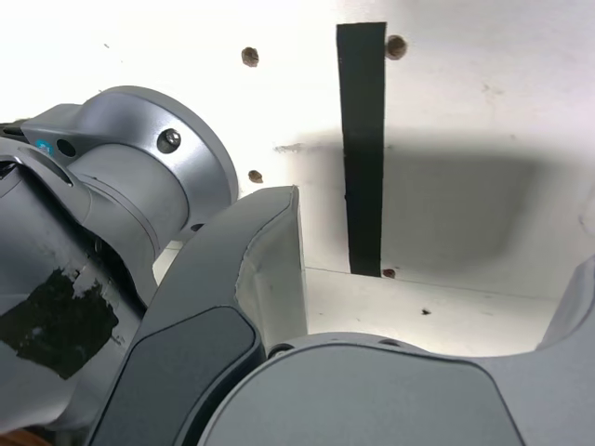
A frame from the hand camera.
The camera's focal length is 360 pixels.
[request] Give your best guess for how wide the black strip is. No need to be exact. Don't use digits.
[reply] two centimetres
